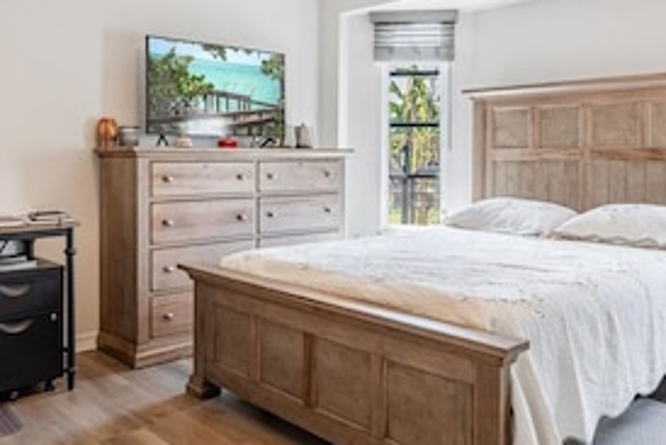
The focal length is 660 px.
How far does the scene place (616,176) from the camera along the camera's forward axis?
168 inches

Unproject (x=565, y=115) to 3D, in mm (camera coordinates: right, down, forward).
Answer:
(1588, -747, 4487)

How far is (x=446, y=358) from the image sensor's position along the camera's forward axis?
225 cm

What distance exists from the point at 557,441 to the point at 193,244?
99.7 inches

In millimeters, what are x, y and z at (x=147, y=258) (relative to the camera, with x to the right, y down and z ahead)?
(-1086, 197, 3887)

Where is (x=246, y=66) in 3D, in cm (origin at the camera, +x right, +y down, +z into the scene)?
(-62, -113, 466)

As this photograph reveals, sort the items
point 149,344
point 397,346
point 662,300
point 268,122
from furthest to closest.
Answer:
point 268,122 > point 149,344 > point 662,300 > point 397,346

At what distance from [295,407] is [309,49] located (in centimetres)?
325

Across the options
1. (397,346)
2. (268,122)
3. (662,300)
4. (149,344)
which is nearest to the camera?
(397,346)

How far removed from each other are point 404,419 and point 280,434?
0.77 meters

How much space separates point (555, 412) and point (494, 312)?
0.41 metres

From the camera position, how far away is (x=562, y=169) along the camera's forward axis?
452cm

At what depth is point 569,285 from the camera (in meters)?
2.62

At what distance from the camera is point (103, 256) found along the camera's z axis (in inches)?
163

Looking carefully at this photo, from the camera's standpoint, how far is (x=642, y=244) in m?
3.63

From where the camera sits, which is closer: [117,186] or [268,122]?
[117,186]

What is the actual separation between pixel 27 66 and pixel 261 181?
5.18ft

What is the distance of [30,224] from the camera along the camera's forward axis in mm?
3390

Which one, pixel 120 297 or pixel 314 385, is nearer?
pixel 314 385

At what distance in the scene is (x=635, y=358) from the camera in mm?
2790

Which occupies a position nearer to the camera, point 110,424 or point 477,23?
point 110,424

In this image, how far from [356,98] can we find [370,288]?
2.95 m

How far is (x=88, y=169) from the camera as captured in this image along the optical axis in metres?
4.10
